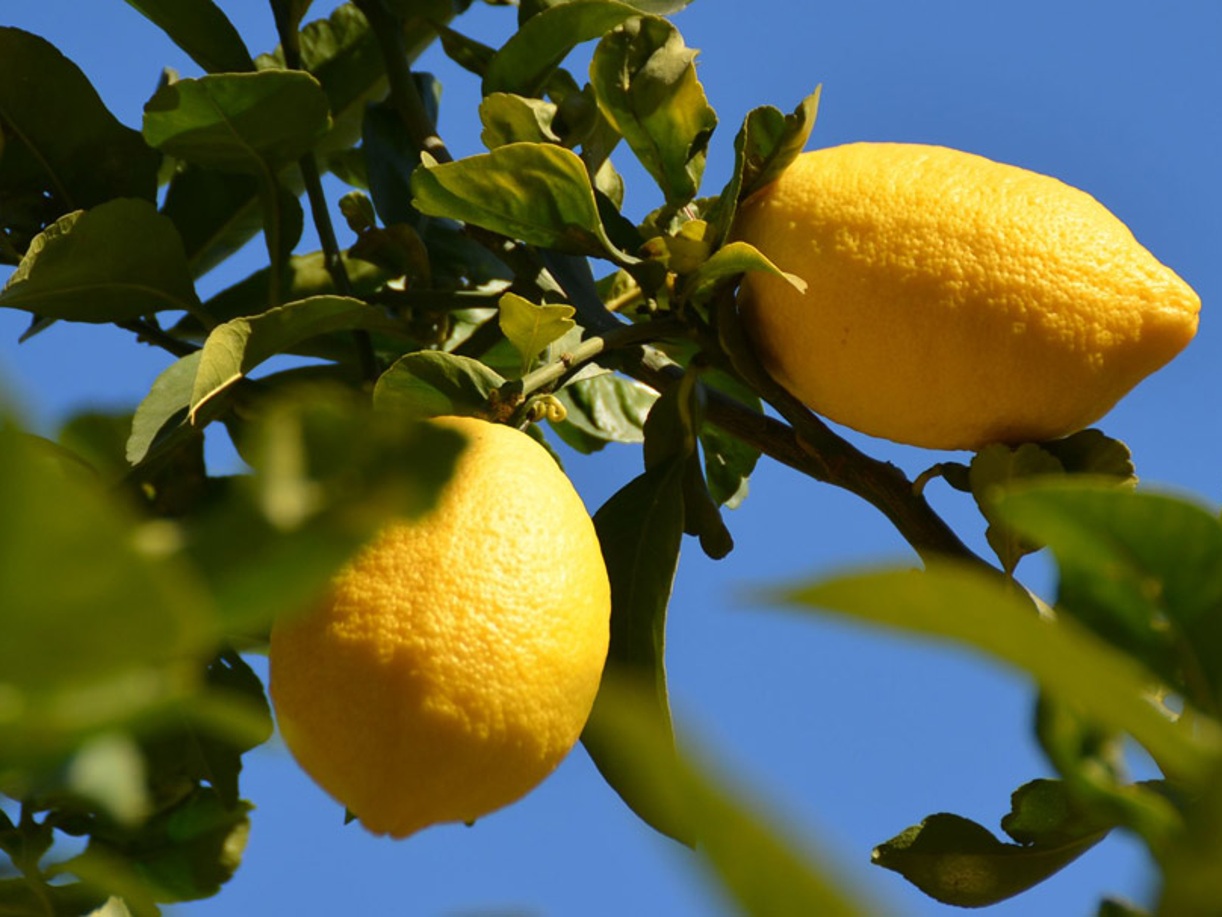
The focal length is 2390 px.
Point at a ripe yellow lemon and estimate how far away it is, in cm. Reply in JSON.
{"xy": [953, 297], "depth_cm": 46.5}
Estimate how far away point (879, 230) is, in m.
0.48
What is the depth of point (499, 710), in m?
0.42
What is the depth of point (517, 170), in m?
0.48
